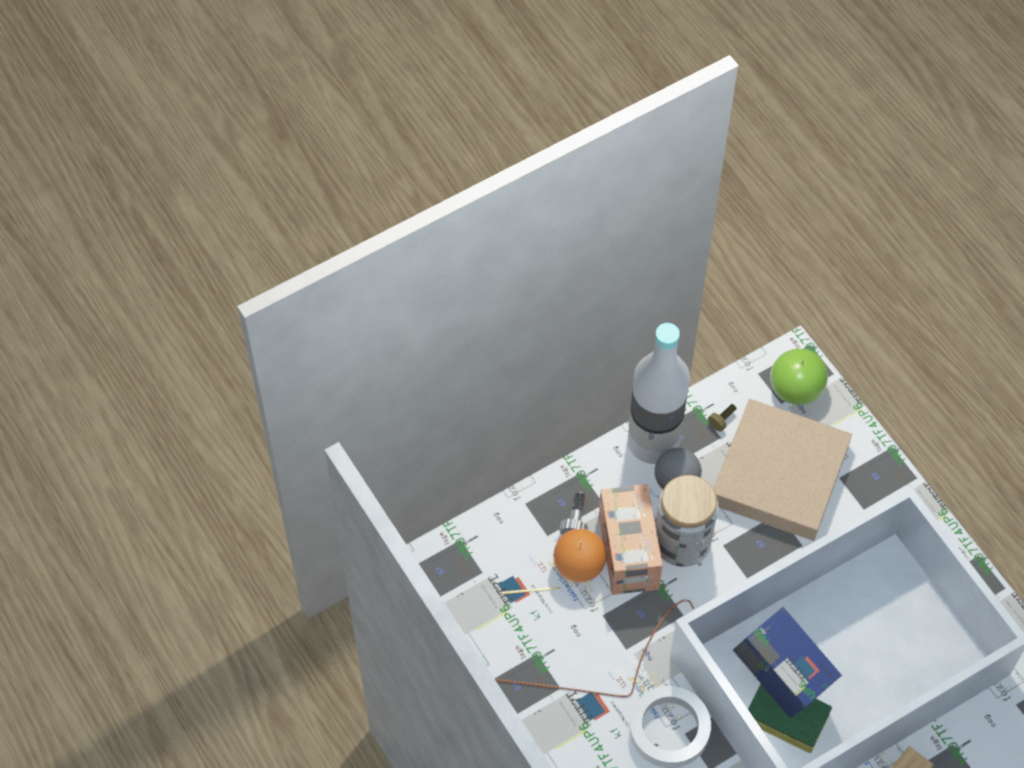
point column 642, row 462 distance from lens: 3.02 metres
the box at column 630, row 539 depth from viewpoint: 2.87 metres
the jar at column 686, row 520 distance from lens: 2.82 metres
